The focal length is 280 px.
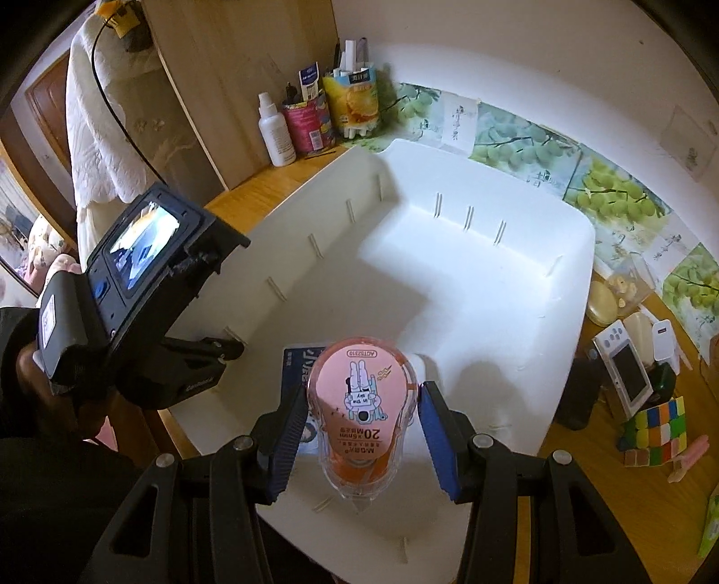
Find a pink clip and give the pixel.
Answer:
(688,458)

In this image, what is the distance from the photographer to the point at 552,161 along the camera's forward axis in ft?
0.88

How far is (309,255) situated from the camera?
0.27 meters

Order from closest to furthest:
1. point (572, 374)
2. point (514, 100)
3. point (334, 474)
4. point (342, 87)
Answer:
point (334, 474), point (572, 374), point (514, 100), point (342, 87)

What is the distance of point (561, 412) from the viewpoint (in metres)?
0.17

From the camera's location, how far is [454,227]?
28.7 centimetres

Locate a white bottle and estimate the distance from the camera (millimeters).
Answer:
(277, 130), 341 millimeters

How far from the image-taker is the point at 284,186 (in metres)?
0.37

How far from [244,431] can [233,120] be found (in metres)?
0.41

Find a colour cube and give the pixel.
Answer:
(656, 427)

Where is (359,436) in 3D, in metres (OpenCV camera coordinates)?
(-0.002, 0.046, 0.100)

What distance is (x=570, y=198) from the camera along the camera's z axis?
0.944 feet

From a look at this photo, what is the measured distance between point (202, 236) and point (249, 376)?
0.485 ft

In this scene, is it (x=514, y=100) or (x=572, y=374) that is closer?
(x=572, y=374)

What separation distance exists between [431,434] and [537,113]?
0.39 meters

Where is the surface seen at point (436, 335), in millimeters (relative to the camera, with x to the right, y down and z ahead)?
(62, 16, 234)

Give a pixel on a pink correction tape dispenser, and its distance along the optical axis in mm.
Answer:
[360, 404], 103 mm

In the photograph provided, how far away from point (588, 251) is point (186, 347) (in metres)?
0.31

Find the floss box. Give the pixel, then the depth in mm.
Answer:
(299, 364), 199 mm

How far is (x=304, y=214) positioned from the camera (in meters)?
0.23

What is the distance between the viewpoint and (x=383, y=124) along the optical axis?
414 millimetres

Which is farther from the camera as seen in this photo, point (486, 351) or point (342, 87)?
point (342, 87)

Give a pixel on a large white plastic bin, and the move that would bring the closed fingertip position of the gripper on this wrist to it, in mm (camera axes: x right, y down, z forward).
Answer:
(566, 269), offset (189, -81, 80)
